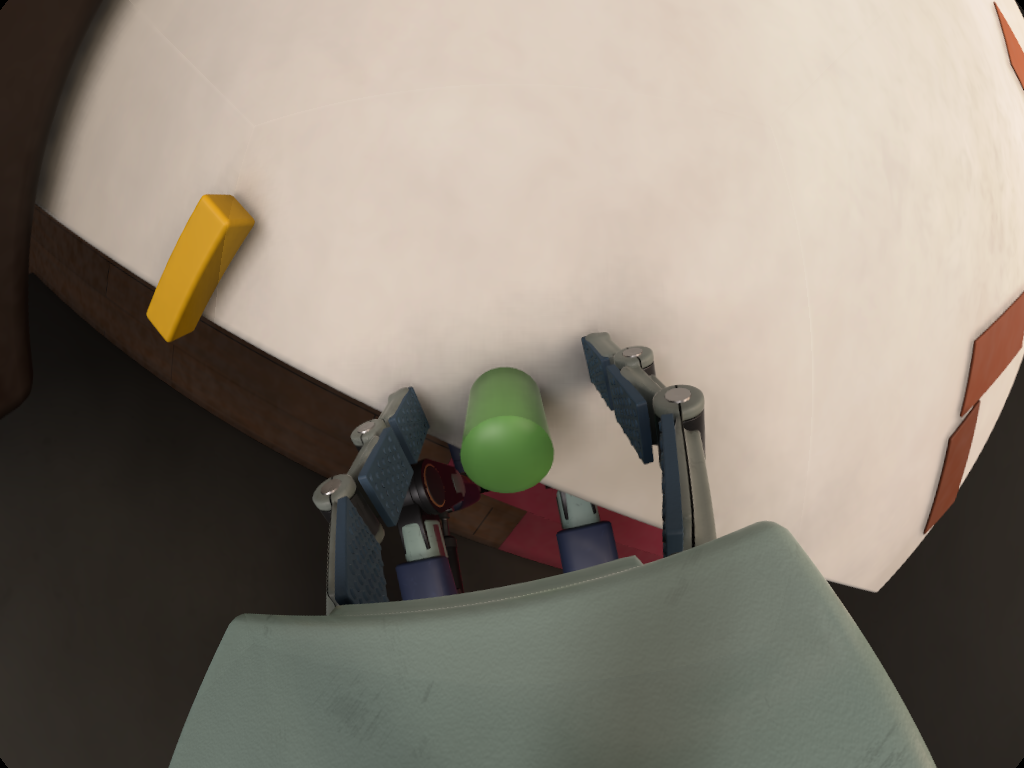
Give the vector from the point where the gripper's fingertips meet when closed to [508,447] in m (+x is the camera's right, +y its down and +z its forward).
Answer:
(0.003, 0.016, -0.032)

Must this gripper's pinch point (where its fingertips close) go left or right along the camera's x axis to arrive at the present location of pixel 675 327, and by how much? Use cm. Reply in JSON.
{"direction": "right", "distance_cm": 8.6}

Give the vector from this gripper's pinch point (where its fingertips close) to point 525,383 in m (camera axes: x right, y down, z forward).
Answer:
(0.010, -0.007, 0.001)

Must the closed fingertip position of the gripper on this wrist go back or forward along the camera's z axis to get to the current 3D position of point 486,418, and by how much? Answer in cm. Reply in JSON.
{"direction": "back", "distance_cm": 3.1}

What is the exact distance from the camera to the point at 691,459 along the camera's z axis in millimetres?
89

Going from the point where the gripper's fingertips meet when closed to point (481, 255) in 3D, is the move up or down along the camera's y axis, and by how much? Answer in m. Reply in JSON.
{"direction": "up", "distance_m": 0.064}

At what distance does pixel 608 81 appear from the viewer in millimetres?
131

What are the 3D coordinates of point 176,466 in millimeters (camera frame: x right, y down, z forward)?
(-939, 231, 761)

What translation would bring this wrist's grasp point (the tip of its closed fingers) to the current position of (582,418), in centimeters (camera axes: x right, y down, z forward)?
(4.1, 1.1, 2.6)

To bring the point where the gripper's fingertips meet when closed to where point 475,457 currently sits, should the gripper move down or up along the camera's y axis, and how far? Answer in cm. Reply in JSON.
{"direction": "down", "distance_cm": 2.0}

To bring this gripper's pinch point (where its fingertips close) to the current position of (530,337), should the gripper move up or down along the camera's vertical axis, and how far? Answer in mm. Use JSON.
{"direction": "up", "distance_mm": 29}

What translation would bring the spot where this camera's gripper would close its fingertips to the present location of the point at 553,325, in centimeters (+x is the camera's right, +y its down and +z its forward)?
(2.4, -3.4, 0.6)

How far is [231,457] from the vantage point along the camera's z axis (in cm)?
92.2

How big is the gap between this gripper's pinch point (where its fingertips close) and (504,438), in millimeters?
36

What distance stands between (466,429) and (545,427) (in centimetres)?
3.0

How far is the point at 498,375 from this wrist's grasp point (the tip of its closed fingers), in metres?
0.011

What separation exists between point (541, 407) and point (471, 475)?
4.1cm

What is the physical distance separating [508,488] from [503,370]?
5.8 centimetres

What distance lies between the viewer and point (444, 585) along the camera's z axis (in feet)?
1.723

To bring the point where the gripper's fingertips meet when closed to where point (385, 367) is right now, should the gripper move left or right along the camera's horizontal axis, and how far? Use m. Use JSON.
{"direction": "left", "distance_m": 0.058}
